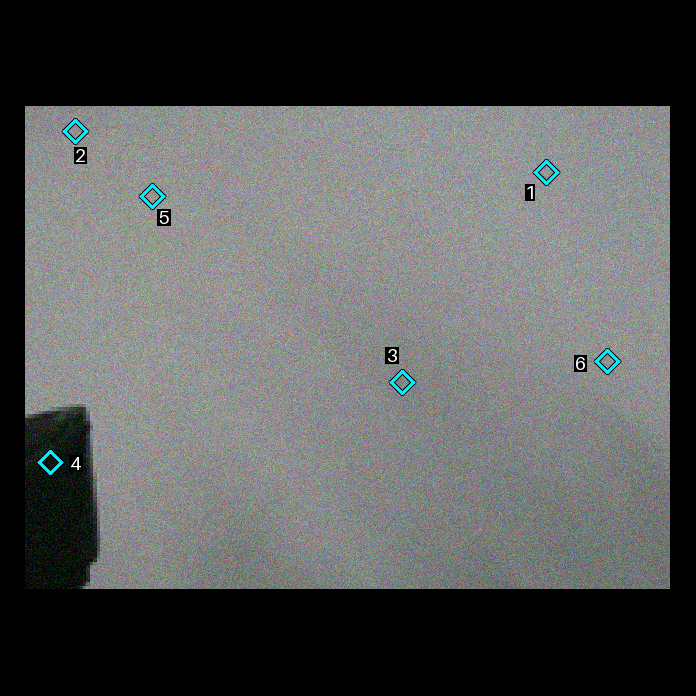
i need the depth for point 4 7.6 cm
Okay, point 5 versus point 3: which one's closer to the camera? Point 3
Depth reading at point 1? 20.6 cm
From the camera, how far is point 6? 16.2 cm
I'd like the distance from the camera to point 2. 24.0 cm
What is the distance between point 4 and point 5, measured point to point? 15.4 cm
